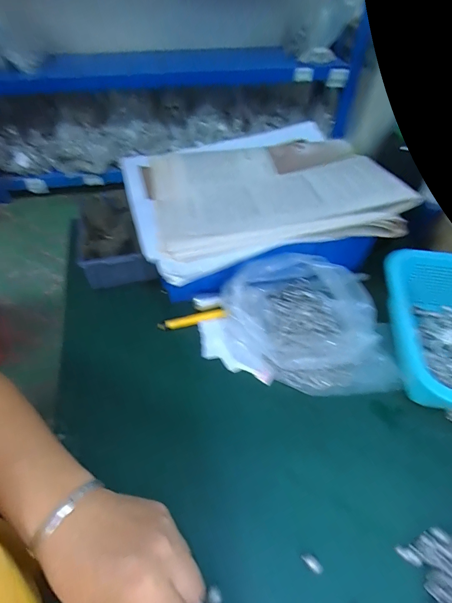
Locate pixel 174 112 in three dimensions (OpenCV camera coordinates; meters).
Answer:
(-0.264, -0.961, 1.673)

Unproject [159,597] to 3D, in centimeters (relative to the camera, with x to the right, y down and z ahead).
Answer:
(-4.0, 17.8, 19.8)

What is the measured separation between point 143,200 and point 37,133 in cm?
236.6

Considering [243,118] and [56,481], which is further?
[243,118]

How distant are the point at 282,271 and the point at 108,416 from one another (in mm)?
246

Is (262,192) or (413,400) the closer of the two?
(413,400)

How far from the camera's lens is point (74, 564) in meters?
0.198

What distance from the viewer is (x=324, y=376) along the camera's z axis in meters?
0.353

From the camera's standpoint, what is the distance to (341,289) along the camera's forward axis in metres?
0.402

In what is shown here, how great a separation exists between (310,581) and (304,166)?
427 mm

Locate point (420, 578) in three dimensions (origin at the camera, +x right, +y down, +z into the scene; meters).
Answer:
(0.150, 0.214, 0.255)

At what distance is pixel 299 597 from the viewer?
0.826 feet

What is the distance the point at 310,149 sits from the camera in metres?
0.445

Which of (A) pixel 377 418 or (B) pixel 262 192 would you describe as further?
(B) pixel 262 192

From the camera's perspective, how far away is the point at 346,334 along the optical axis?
14.30 inches

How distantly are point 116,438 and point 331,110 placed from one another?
1.773m

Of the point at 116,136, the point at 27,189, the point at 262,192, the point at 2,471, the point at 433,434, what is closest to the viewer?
the point at 2,471

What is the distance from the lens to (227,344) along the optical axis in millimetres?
376

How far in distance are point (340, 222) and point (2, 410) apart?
352mm

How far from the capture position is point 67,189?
1886mm

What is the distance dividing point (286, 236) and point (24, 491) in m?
0.306

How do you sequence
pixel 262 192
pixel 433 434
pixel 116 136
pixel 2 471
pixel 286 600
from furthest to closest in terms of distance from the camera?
pixel 116 136
pixel 262 192
pixel 433 434
pixel 286 600
pixel 2 471

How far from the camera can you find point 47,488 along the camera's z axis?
23.0 centimetres
